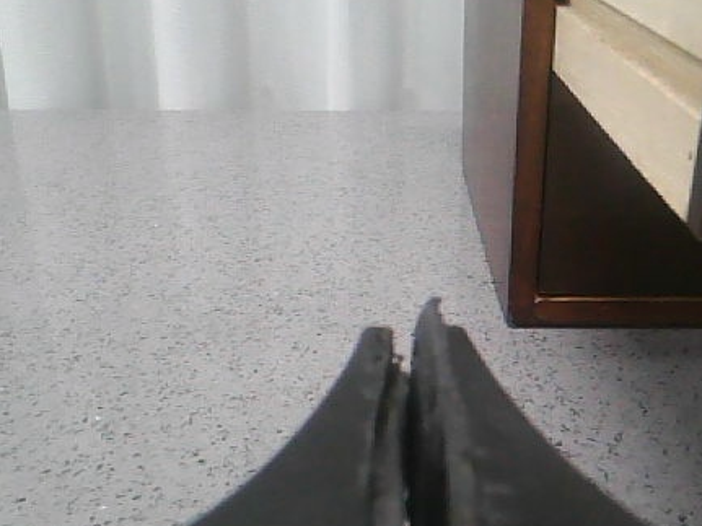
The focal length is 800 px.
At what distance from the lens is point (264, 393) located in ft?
1.02

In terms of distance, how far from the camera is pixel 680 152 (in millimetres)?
172

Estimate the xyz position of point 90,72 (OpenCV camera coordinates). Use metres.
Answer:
(-0.240, -0.177, 0.753)

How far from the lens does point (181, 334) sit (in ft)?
1.17

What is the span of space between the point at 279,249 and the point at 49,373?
14.3cm

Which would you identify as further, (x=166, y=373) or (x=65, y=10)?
(x=65, y=10)

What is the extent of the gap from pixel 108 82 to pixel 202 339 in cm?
48.0

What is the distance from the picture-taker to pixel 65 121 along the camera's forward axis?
739 mm

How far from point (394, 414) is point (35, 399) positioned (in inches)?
9.75

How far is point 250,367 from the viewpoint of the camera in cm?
32.8

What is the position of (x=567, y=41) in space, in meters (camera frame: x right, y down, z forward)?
(0.078, -0.080, 0.280)

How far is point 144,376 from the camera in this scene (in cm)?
32.5

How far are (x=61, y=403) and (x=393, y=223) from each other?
8.67 inches

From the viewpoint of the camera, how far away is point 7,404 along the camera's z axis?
1.024 ft

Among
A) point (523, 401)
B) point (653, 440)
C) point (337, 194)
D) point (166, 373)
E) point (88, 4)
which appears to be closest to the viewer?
point (653, 440)

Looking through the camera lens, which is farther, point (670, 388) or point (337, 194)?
point (337, 194)

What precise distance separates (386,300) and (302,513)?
31.2cm

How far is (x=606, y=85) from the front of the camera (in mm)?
231

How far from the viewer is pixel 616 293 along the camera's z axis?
1.113 feet

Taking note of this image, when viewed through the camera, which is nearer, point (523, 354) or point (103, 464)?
point (103, 464)

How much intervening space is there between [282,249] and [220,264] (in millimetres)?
35

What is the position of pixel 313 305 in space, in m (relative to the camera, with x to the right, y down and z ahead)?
(-0.017, 0.019, 0.376)

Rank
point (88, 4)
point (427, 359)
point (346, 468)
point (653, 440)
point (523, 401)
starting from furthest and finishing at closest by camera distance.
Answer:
point (88, 4) → point (523, 401) → point (653, 440) → point (427, 359) → point (346, 468)
